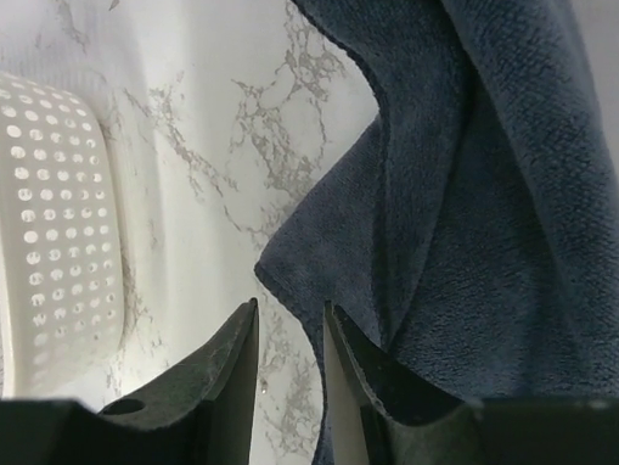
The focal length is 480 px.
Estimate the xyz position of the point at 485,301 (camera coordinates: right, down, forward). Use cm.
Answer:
(6.0, 2.4, 16.3)

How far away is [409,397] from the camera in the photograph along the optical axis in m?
0.08

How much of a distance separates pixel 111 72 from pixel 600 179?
0.29 metres

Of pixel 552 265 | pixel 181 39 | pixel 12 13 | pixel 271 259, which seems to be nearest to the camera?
pixel 552 265

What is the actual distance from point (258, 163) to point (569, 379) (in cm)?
16.1

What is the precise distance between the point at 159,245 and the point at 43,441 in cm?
27.4

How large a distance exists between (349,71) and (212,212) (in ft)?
0.36

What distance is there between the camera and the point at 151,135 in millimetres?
290

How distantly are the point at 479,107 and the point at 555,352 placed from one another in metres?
0.08

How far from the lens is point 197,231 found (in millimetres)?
272

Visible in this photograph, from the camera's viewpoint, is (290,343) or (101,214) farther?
(101,214)

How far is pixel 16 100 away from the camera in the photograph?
258 millimetres

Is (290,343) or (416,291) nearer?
(416,291)

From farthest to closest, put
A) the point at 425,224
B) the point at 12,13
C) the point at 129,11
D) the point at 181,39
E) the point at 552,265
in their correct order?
the point at 12,13, the point at 129,11, the point at 181,39, the point at 425,224, the point at 552,265

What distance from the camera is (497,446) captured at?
0.03m

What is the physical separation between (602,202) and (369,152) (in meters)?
0.08

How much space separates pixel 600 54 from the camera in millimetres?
148

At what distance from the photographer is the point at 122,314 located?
31.5cm

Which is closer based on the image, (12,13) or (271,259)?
(271,259)

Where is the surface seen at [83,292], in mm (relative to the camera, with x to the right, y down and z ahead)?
(-137, 37, 283)

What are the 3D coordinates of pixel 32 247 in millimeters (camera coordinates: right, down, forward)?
(-150, 8, 251)

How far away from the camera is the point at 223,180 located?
25.5 centimetres

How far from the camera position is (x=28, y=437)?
3.2 cm
